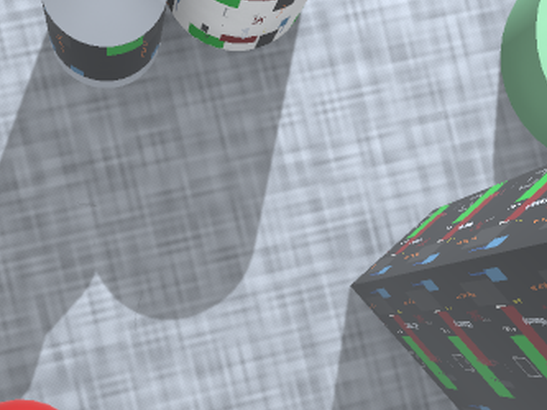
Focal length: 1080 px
(1) Tell me the distance between the camera and the surface at (x=104, y=115). I need it in m. Answer in JSON.
Solution: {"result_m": 0.542}
(2) Straight-line distance, the surface at (x=288, y=305) to the surface at (x=206, y=105)? I need it in m. Answer in JSON.
Solution: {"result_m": 0.110}
(3) Does the surface at (x=206, y=105) appear closer to the camera than the surface at (x=229, y=0) in this picture? Answer in JSON.
Solution: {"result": false}
(4) Determine whether the surface at (x=498, y=353) or the surface at (x=288, y=305) is closer to the camera. Answer in JSON.
Solution: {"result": "surface at (x=498, y=353)"}
(5) How much distance separates the camera from the surface at (x=86, y=100)? I need it in m. Answer in JSON.
Solution: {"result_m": 0.542}
